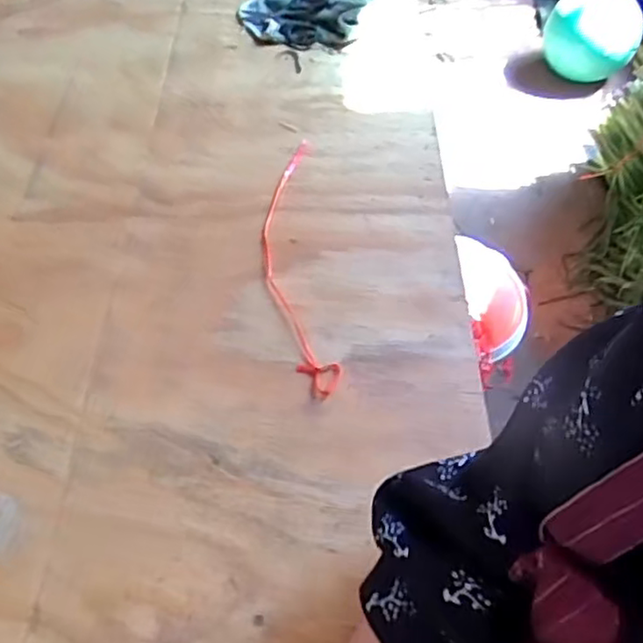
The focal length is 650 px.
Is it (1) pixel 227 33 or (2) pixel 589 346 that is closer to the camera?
(2) pixel 589 346

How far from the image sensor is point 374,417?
0.507m

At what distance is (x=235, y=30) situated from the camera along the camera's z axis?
0.839 meters

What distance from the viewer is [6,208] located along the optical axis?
63.3 cm

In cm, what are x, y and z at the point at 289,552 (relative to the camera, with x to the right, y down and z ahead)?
(-2.2, 15.4, 44.7)

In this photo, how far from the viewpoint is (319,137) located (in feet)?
2.315

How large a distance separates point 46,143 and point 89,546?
0.449 m

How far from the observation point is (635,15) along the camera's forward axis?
5.698 feet

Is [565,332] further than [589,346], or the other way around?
[565,332]

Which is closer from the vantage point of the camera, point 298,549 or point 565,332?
point 298,549

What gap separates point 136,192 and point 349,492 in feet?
1.213

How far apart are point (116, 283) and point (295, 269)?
0.526ft

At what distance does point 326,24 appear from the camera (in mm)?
809

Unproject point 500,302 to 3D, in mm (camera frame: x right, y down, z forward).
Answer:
(292, -33, 1082)

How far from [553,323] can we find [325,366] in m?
0.842

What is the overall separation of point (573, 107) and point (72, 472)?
168.6 cm

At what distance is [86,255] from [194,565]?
306mm

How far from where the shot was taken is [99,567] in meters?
0.435

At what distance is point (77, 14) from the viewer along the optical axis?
857mm

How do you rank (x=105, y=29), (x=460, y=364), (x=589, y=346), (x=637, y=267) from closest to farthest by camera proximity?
(x=589, y=346) < (x=460, y=364) < (x=105, y=29) < (x=637, y=267)

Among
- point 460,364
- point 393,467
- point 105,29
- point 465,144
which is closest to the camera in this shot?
point 393,467

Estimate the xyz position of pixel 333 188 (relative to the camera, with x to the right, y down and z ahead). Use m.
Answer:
(0.013, -0.136, 0.660)

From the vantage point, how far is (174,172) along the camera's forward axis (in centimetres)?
66.8
